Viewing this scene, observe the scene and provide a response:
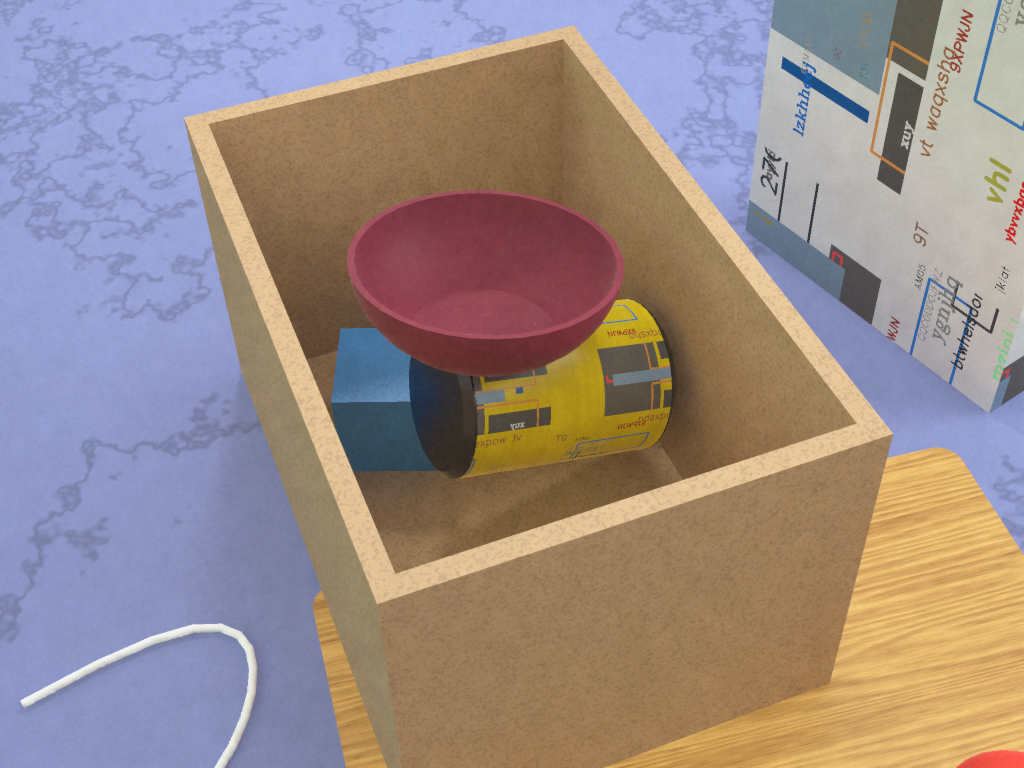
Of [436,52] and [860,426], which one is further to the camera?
[436,52]

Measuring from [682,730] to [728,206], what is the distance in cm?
37.5

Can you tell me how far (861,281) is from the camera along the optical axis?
31.59 inches

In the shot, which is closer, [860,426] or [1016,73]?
[860,426]

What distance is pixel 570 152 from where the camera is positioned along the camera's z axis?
75.4 cm

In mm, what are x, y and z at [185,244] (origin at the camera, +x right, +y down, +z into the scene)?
(-200, -85, 875)

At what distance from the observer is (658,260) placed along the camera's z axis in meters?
0.68

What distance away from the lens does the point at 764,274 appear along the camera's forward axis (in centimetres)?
59.1

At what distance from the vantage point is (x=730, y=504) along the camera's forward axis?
20.49 inches

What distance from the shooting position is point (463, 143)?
2.417 feet

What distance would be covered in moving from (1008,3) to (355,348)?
13.71 inches

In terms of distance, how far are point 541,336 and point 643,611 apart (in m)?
0.12

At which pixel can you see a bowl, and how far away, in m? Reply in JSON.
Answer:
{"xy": [484, 280], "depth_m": 0.666}

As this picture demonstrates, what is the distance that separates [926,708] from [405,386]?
287mm

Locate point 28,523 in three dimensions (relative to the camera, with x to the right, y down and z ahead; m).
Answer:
(-0.245, 0.071, 0.727)

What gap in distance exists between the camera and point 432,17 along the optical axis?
1046mm

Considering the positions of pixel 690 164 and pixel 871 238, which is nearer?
pixel 871 238

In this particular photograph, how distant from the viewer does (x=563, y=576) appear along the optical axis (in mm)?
512
